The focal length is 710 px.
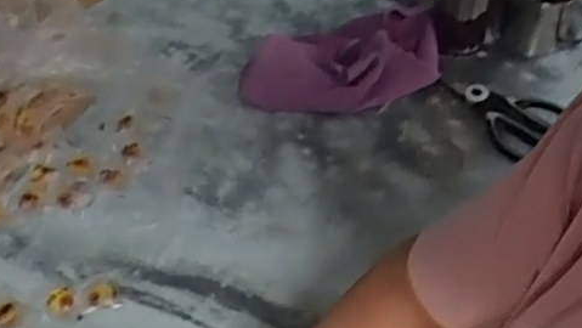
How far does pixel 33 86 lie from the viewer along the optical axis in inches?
30.00

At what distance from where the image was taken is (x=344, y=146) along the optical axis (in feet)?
2.382

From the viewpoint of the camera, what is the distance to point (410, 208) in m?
0.688

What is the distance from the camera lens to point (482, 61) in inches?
31.88

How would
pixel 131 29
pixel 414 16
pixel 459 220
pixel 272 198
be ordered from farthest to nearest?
pixel 131 29, pixel 414 16, pixel 272 198, pixel 459 220

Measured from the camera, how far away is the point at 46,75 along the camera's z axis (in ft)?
2.328

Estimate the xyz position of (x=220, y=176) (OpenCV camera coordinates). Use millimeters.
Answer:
(-70, 13, 706)

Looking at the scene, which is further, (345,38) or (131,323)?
(345,38)

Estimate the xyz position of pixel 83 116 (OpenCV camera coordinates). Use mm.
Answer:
(-224, -52, 764)

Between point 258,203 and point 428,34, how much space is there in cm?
27.1

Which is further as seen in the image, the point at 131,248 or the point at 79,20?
the point at 79,20

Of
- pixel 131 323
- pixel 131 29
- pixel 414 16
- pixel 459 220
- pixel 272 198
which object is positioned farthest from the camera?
pixel 131 29

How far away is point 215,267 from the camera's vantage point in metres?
0.629

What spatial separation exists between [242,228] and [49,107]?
26.1 centimetres

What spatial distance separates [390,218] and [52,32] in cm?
45.0

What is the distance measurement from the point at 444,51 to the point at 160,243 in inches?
14.62

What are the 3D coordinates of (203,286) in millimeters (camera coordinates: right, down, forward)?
(-77, 107, 621)

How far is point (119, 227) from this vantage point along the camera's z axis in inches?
26.08

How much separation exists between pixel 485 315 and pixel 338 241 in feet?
0.908

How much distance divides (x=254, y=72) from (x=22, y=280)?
31.2 cm

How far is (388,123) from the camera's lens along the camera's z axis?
0.742m

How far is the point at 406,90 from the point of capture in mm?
761
